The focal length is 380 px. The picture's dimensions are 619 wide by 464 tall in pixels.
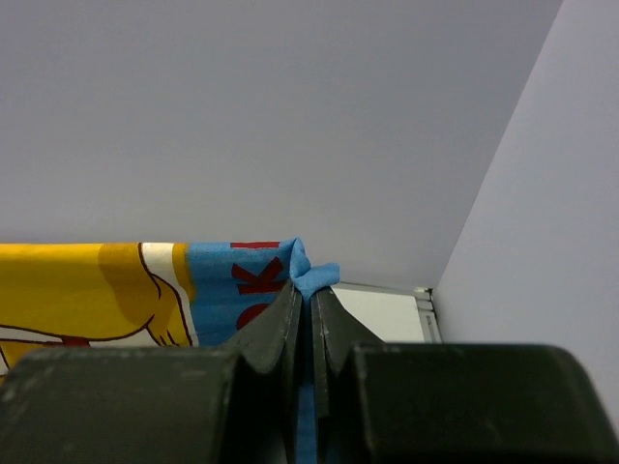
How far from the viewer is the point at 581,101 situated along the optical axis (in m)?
0.467

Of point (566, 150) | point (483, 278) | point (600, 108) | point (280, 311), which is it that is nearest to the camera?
point (280, 311)

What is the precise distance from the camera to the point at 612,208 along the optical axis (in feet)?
1.340

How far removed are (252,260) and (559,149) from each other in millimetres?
525

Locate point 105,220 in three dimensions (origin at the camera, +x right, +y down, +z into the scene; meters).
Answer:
(-0.428, -0.021, 0.810)

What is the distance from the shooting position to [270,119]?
642 mm

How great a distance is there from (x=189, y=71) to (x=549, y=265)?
597 millimetres

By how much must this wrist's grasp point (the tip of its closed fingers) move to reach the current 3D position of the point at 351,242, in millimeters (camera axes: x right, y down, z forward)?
(96, 4, 658)

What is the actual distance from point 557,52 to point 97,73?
2.261 feet

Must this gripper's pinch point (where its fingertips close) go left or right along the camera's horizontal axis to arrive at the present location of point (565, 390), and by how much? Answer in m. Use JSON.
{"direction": "right", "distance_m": 0.021}

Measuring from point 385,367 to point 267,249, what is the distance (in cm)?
9.6

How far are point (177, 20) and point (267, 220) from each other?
0.385 meters

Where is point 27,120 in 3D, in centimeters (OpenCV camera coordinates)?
(-49.6, -19.6, 67.0)

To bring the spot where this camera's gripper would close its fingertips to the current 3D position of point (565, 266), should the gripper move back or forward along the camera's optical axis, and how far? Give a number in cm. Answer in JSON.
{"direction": "forward", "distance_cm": 32.0}

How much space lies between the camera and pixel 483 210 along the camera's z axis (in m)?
0.690

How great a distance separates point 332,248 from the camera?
0.823 m

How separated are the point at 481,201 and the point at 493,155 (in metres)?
0.089

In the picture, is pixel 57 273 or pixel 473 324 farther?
pixel 473 324

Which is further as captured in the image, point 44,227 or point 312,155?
point 44,227

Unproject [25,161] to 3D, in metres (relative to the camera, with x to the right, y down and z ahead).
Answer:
(-0.541, -0.132, 0.726)

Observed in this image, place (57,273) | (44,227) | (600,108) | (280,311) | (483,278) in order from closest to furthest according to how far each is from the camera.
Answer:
1. (280,311)
2. (57,273)
3. (600,108)
4. (483,278)
5. (44,227)

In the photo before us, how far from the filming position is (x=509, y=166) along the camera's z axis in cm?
61.6

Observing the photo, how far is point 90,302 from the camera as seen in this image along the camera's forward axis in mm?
148

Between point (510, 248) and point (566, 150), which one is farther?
point (510, 248)

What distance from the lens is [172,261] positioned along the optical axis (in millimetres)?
135

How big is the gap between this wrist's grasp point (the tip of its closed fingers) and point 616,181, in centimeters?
42.9

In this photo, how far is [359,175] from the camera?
0.702 m
